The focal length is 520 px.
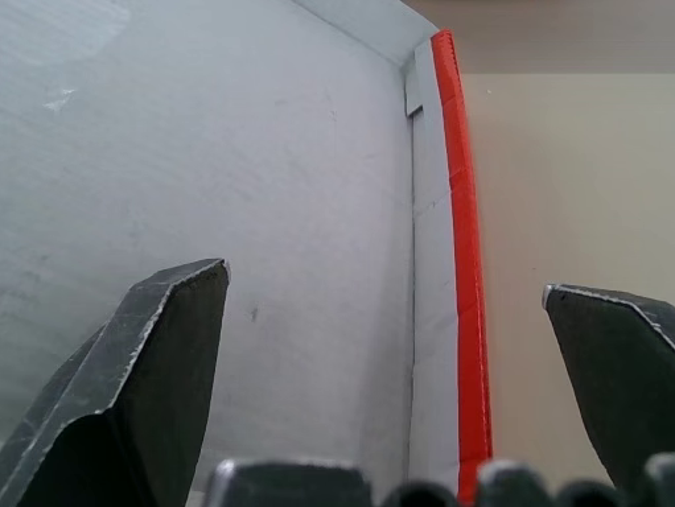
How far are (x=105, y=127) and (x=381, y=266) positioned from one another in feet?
0.251

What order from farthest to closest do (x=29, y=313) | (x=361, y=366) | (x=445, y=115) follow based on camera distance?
(x=445, y=115), (x=361, y=366), (x=29, y=313)

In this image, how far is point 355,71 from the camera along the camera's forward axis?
20.2 centimetres

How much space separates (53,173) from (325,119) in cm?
8.8

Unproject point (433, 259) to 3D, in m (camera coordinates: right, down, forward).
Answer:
(0.027, 0.002, 0.147)

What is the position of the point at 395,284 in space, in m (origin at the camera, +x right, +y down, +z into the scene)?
(0.016, 0.009, 0.144)

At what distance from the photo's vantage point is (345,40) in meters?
0.222

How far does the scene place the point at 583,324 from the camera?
8.9 cm

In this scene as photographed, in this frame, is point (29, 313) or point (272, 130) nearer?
point (29, 313)

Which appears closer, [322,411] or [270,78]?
[322,411]

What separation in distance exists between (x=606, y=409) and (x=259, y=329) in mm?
69

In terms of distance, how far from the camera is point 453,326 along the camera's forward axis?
0.427ft

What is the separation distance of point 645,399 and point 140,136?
11.5 cm

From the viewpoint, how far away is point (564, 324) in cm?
9.7

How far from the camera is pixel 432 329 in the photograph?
0.136 metres

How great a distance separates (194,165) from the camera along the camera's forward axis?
129 mm

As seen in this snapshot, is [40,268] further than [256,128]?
No

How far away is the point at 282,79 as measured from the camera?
171 mm

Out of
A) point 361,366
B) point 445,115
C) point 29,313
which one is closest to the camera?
point 29,313

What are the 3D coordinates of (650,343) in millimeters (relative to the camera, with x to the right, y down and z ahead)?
(43, 13, 70)

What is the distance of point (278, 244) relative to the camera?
0.427 feet

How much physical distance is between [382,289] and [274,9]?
0.125 metres
